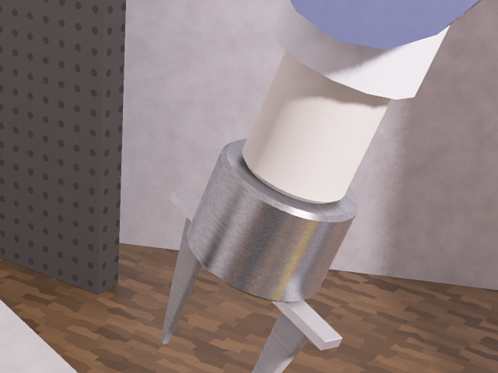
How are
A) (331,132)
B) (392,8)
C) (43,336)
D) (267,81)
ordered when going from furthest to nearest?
(267,81) → (43,336) → (331,132) → (392,8)

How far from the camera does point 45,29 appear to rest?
2.538m

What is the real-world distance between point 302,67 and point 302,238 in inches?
3.18

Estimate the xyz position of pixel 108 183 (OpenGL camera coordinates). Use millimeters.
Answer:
(-339, 8, -2603)

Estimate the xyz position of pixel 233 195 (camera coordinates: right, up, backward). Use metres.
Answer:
(-0.007, -0.004, -0.506)

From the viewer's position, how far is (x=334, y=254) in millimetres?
528

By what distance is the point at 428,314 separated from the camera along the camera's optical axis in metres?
2.713

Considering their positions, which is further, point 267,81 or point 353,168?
point 267,81

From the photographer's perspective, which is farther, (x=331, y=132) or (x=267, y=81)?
(x=267, y=81)

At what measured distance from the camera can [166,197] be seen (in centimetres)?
292.3

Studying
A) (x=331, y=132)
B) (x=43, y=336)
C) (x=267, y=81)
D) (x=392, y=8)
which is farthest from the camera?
(x=267, y=81)

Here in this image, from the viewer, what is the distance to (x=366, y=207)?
9.345ft

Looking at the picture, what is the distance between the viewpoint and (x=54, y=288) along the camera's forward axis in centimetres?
270.3

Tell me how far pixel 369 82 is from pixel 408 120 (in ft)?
7.586

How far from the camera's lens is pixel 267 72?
2.761m

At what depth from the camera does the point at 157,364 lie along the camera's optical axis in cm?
239.5

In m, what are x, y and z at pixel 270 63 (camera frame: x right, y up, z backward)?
(0.055, 0.315, -2.751)

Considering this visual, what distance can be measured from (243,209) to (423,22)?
0.127 meters

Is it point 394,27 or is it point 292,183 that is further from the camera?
point 292,183

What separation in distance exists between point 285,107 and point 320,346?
11.5 cm

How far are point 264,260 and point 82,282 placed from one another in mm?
2243

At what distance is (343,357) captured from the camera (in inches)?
97.56

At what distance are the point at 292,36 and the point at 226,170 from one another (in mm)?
74
